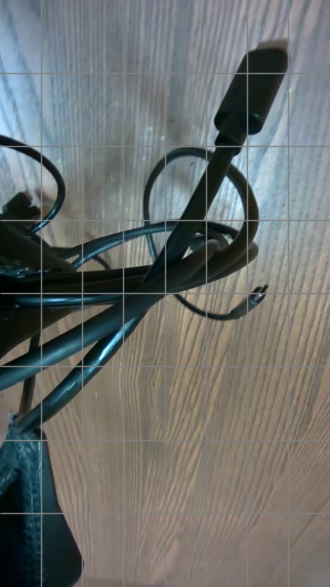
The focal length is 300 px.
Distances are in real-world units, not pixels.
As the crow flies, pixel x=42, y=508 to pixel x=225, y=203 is 21.7 cm.
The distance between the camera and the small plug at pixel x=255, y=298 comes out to 26.8 cm.
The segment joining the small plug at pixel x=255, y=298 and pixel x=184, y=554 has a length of 59.4 cm.
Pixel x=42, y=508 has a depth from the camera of 11.6 cm.
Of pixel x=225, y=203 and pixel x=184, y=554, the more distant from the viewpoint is pixel x=184, y=554.
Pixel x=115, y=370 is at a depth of 33.5 cm.
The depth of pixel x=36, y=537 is 11.8 cm.
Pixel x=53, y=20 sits 18.3 cm from the camera.
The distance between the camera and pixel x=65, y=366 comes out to 33.6 cm.
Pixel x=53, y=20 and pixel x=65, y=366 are 29.8 cm apart.
